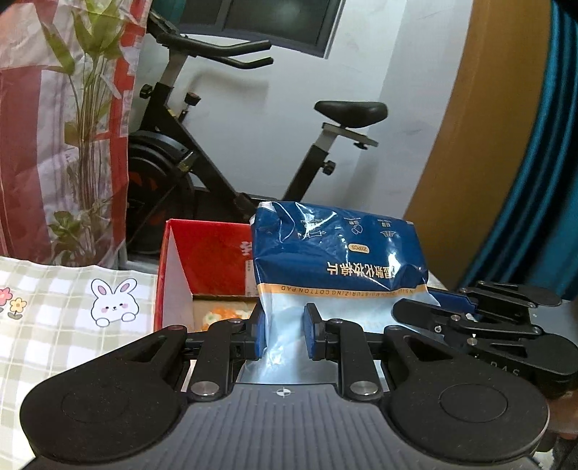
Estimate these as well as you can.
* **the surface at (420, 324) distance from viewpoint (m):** 0.169
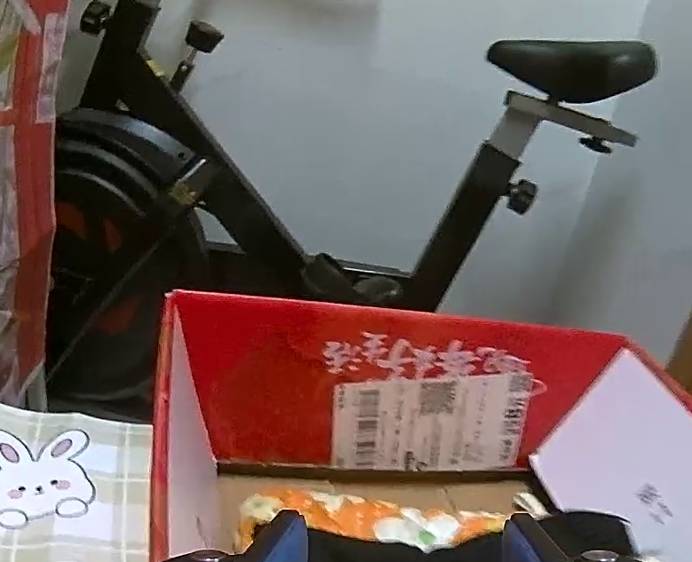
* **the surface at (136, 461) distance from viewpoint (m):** 0.413
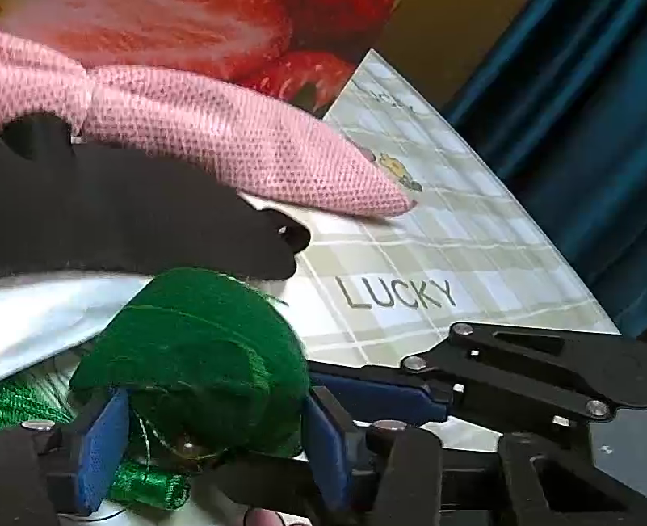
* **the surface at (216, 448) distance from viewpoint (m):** 0.162
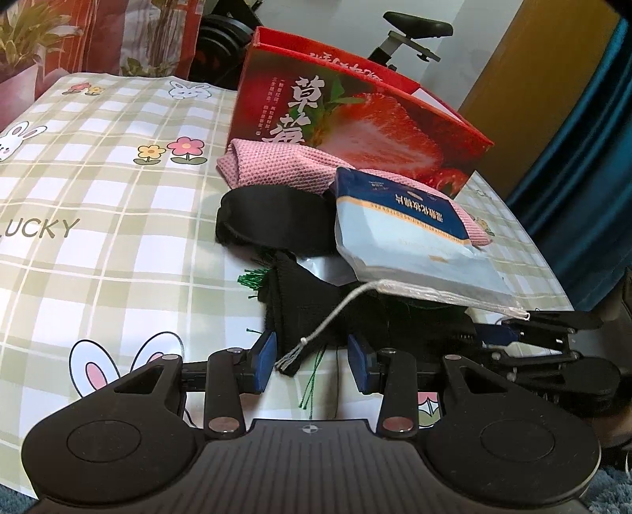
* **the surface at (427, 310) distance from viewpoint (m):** 0.212
